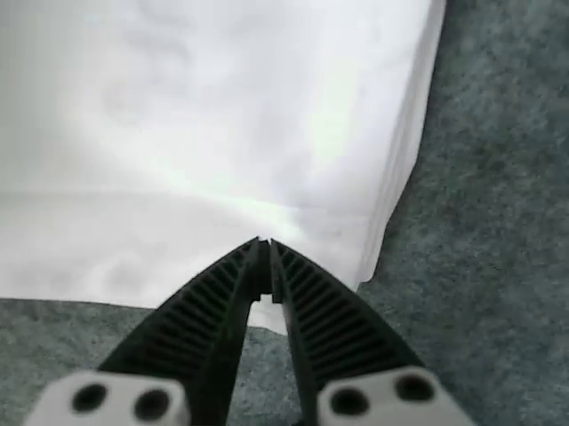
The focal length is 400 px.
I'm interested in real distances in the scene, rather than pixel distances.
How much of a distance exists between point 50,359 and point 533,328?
0.238m

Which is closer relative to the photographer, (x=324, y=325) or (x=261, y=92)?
(x=324, y=325)

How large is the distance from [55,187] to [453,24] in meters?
0.162

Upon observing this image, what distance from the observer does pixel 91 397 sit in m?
0.076

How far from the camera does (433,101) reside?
0.138 metres

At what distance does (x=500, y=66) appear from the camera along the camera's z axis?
12.8 centimetres

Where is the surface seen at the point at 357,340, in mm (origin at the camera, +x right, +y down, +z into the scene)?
(18, 30, 90)

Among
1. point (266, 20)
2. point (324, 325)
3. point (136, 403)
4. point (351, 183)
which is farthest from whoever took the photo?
point (351, 183)

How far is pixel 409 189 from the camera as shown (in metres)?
0.154

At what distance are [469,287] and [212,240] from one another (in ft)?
0.365

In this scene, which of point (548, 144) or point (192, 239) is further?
point (192, 239)

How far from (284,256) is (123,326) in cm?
11.4

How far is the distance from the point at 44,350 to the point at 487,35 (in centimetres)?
24.1

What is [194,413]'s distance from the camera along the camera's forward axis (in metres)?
0.076

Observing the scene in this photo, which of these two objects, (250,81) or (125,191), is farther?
(125,191)

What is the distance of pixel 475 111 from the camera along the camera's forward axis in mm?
137

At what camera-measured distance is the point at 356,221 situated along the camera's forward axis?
162mm

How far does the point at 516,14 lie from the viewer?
0.120 metres

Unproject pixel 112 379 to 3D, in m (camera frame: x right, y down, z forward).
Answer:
(-0.032, 0.033, 0.078)

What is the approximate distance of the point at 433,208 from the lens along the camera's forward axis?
0.515ft

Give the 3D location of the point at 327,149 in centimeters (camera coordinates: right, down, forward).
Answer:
(1.9, -2.2, 15.2)

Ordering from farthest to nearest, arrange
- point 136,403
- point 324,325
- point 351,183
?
1. point 351,183
2. point 324,325
3. point 136,403

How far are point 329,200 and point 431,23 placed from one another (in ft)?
0.230
